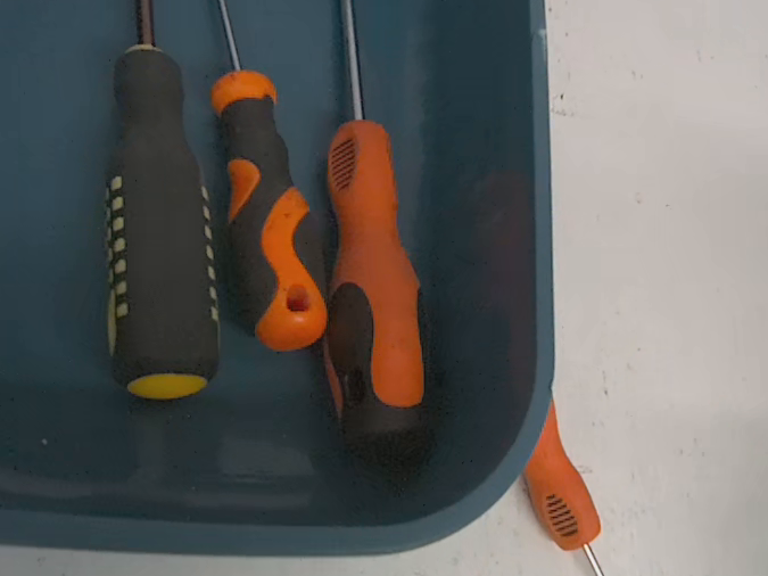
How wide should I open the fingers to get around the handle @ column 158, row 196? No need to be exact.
3cm
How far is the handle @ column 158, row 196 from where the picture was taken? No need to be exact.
21cm
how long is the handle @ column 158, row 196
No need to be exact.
10cm
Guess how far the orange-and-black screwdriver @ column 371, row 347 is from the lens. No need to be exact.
22cm
